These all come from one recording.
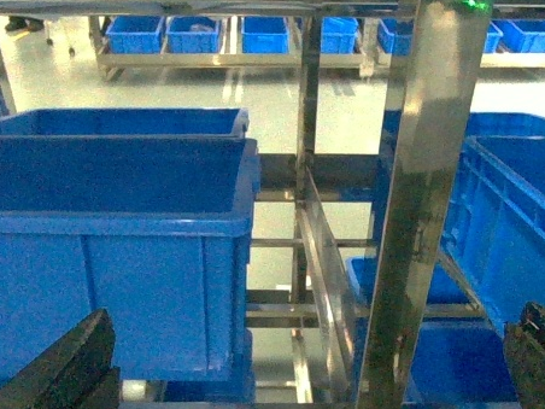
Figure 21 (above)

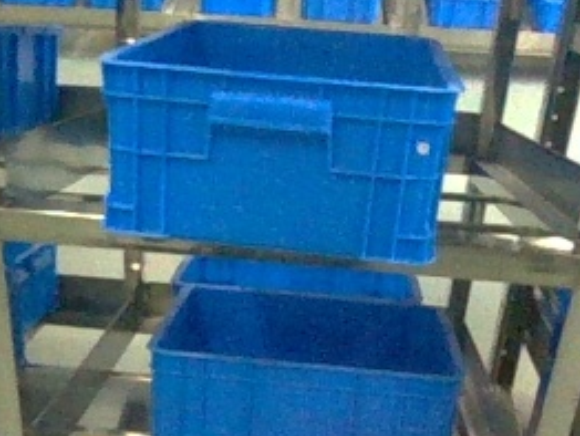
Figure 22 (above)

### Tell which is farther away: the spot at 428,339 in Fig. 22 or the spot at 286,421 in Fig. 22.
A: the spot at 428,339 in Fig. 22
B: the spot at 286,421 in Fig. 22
A

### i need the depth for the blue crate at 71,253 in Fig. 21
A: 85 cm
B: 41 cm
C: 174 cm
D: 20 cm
B

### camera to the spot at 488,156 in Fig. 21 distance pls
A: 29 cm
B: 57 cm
B

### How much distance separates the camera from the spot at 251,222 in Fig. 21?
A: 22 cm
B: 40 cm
B

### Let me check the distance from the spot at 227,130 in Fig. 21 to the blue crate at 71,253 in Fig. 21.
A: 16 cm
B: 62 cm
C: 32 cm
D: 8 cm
B

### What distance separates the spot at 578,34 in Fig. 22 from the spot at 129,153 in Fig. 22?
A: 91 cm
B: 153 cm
A

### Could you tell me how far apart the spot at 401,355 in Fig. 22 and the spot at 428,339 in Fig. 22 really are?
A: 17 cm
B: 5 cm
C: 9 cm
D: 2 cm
C

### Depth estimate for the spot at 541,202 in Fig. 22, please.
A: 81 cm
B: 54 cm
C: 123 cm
C

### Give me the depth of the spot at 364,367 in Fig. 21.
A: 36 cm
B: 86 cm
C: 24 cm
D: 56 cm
A

